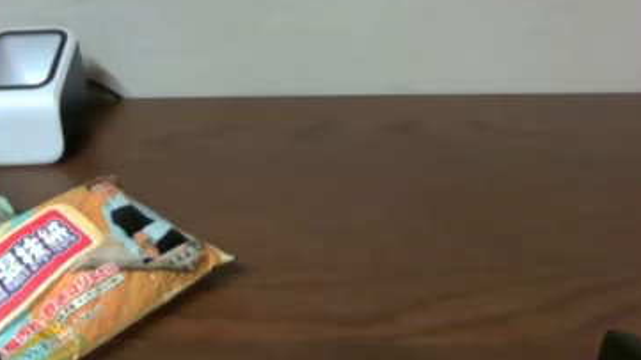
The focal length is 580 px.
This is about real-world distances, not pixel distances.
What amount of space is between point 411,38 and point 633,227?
0.915 feet

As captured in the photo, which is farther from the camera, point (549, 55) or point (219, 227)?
point (549, 55)

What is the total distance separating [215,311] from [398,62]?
0.358m

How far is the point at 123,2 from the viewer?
55.8 centimetres

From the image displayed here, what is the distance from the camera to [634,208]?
1.415 ft

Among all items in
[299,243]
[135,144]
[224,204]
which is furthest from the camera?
[135,144]

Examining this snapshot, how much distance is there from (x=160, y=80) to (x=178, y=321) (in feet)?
1.116

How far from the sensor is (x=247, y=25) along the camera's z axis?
575 millimetres

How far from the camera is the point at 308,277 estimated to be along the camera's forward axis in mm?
363

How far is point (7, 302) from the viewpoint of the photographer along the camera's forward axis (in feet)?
0.938

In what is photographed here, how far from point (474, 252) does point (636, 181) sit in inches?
6.79

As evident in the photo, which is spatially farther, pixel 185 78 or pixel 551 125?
pixel 185 78

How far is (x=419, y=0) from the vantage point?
1.861ft

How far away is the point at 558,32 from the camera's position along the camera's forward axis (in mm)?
588

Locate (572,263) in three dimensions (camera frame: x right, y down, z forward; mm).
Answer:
(161, 54, 376)

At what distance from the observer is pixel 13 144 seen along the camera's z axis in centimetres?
47.1

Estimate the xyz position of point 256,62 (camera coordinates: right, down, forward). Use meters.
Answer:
(-0.067, -0.121, 0.594)

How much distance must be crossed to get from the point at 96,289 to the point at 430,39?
420mm

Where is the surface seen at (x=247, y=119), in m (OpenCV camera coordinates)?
(-0.072, -0.059, 0.563)

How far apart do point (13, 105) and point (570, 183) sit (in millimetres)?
451

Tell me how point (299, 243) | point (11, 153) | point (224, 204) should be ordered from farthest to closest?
point (11, 153), point (224, 204), point (299, 243)

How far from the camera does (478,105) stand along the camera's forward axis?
23.19 inches

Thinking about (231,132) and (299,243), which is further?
(231,132)
